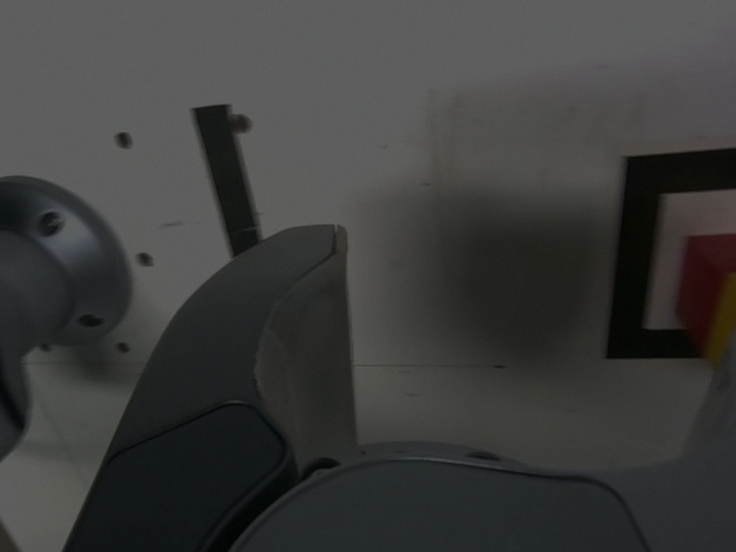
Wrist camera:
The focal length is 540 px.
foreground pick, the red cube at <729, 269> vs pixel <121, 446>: pixel <121, 446>
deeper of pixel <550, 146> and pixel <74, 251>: pixel <74, 251>
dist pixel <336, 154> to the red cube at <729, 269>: 16.9 centimeters
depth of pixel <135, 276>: 30.0 centimeters
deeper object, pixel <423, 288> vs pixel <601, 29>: pixel <423, 288>
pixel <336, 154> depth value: 25.1 centimeters
